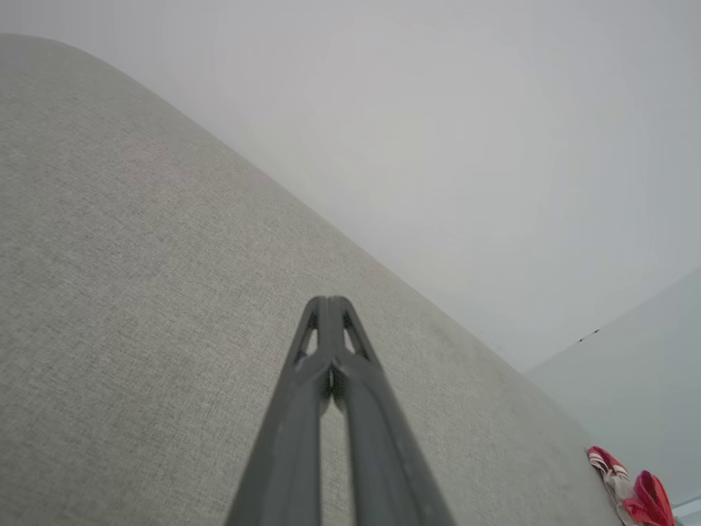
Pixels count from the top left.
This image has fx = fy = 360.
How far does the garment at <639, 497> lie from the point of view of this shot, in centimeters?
From the viewpoint of this photo, the garment at <639, 497> is 47.1 cm away.

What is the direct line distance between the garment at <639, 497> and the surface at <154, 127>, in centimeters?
The real-world distance between the garment at <639, 497> and the surface at <154, 127> is approximately 73.8 cm.

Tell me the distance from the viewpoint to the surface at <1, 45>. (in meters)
The surface at <1, 45> has a depth from the camera of 0.293 m.

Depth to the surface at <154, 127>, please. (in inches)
The depth of the surface at <154, 127> is 13.6 in.

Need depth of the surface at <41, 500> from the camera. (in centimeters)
Relative to the camera, the surface at <41, 500> sits at a depth of 13.0 cm.

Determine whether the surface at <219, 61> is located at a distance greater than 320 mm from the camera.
yes

